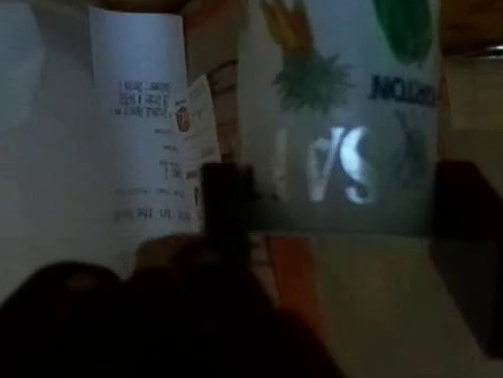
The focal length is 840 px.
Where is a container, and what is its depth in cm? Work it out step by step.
Location: (339, 7)
Opposite edges: (240, 2), (440, 2)
Size in pixels = 440 - 240 = 200 px
Physical size: about 3.9 cm
Depth = focal length * physical size / size in pixels = 840 * 3.9 / 200 = 16.4 cm
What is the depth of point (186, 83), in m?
0.446
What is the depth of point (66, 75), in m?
0.407
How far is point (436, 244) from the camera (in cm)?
16.4
